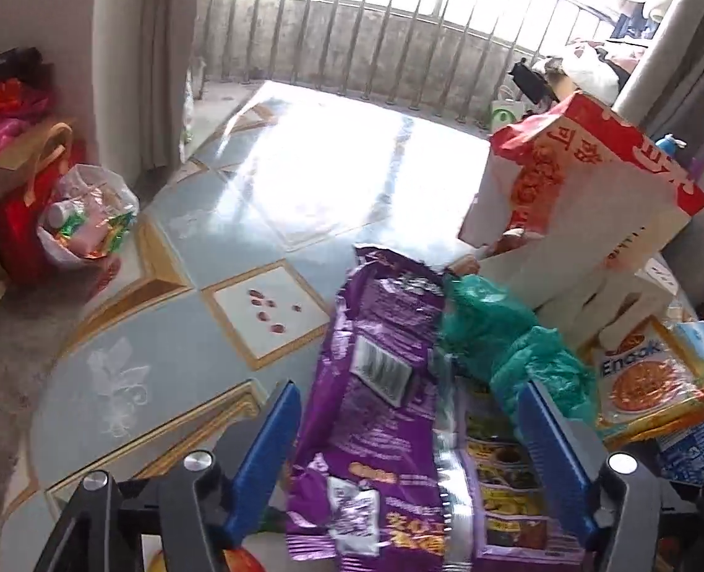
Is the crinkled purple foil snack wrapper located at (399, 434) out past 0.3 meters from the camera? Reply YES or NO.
NO

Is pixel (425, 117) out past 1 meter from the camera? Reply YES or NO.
YES

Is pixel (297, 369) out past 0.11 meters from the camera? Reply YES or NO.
YES

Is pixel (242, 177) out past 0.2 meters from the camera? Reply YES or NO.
YES

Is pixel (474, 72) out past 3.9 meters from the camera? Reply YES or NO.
NO

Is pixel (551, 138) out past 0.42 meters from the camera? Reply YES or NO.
NO

